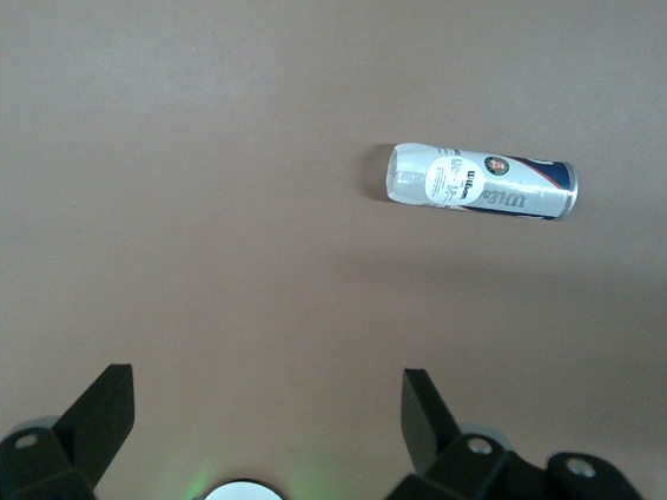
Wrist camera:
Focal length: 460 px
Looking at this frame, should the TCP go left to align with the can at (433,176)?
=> No.
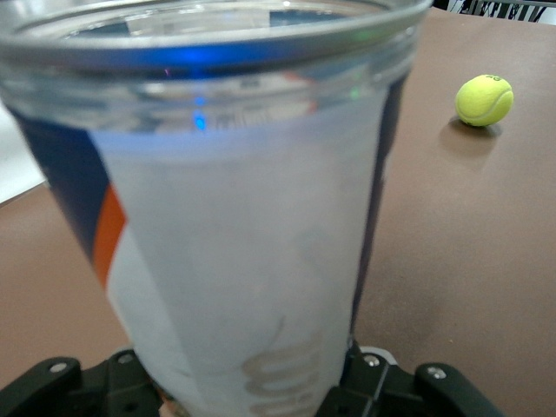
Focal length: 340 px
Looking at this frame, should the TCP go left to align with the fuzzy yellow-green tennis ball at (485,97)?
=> No.
